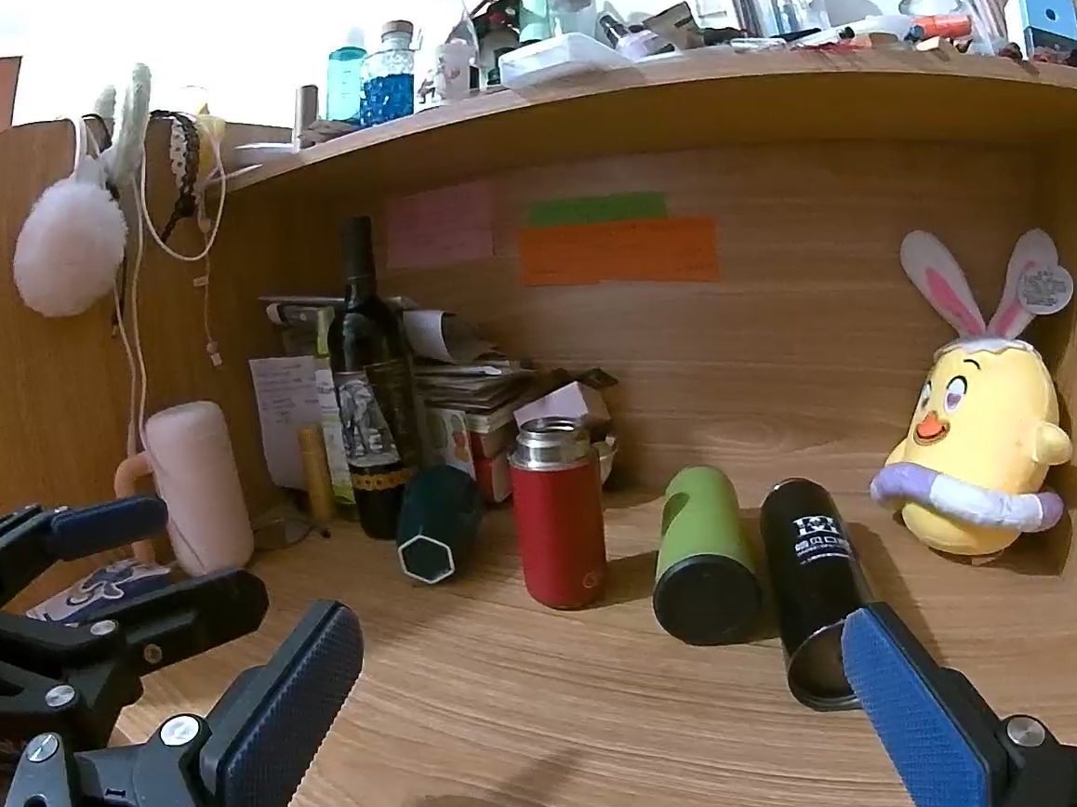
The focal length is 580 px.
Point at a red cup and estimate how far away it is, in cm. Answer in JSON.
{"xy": [555, 466], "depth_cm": 36.8}
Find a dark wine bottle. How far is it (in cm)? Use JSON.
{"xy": [365, 340], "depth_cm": 46.4}
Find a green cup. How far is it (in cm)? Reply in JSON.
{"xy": [705, 601], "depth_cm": 33.7}
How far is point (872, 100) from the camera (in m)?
0.305
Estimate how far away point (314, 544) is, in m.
0.505
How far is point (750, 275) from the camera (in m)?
0.520
